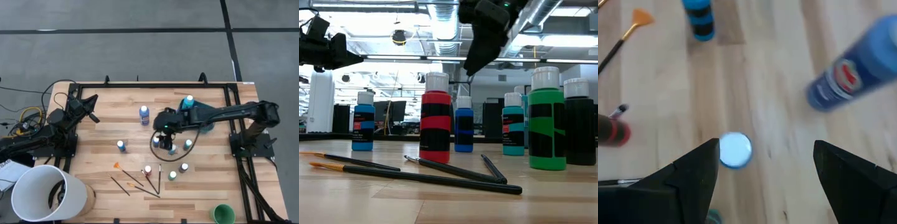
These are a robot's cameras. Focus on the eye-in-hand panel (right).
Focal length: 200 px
In this wrist-cam shot, is the small white-capped bottle @ (735, 149) on the left or the right side of the fingers?
=> left
Looking down the gripper's axis, how far ahead of the tips is the small white-capped bottle @ (735, 149), in mm?
=> 43
Is the small white-capped bottle @ (735, 149) higher or lower than the gripper's aim point in the wrist camera, and by what distance, in mm? Count up as positive.
=> -27
